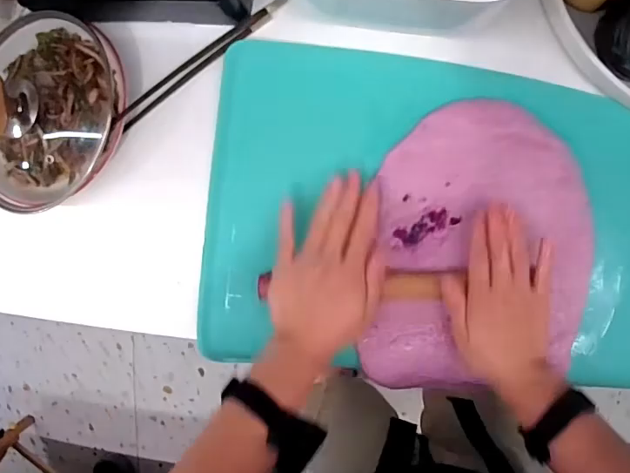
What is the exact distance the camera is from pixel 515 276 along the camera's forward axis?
0.461 m

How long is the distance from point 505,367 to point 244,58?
38.2 centimetres

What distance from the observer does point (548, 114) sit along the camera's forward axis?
1.653ft

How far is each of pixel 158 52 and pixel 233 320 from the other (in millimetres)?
291

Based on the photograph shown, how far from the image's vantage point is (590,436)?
1.266 feet

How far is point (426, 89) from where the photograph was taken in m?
0.502

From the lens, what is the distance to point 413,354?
20.41 inches

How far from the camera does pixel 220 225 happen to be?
52.5 centimetres

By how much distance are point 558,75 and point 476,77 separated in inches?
3.52

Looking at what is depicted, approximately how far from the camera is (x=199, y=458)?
0.372 meters

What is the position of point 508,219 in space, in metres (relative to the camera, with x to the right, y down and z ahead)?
(0.173, -0.017, 0.460)

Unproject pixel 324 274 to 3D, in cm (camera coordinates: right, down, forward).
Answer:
(0.9, 3.4, 47.9)

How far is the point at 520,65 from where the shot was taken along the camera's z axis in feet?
1.600

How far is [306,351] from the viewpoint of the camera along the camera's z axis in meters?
0.467

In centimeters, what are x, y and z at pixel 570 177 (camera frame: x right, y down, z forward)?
(25.1, -6.3, 48.7)
